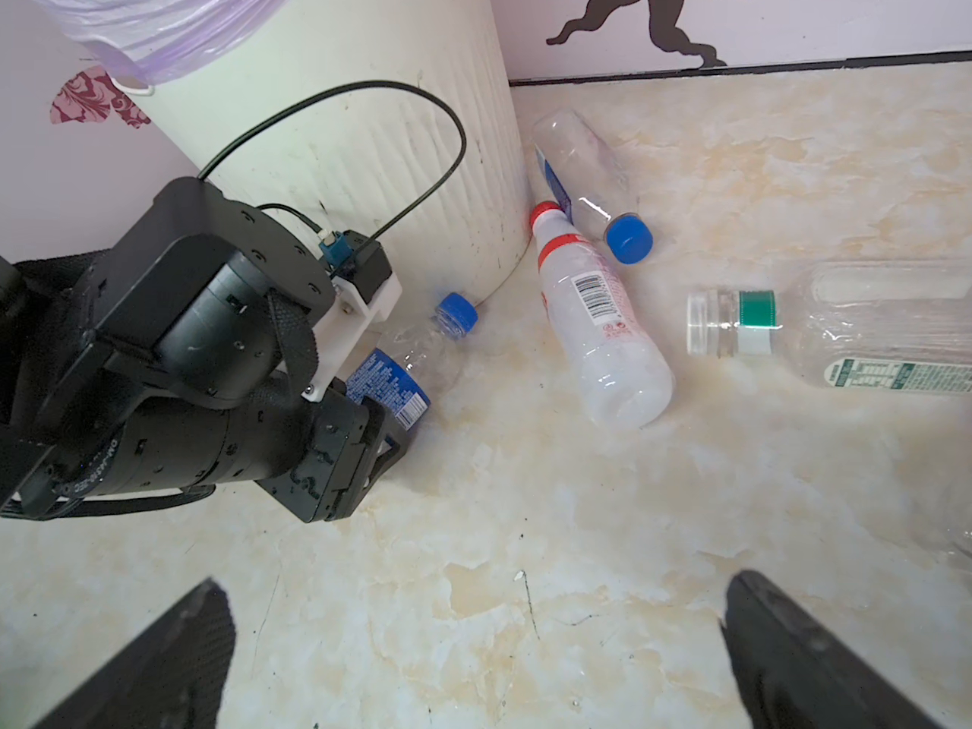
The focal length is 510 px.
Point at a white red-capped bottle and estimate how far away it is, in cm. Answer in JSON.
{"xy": [604, 329], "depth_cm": 31.5}
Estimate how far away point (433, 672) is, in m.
0.29
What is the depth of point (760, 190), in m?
0.41
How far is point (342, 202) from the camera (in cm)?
32.5
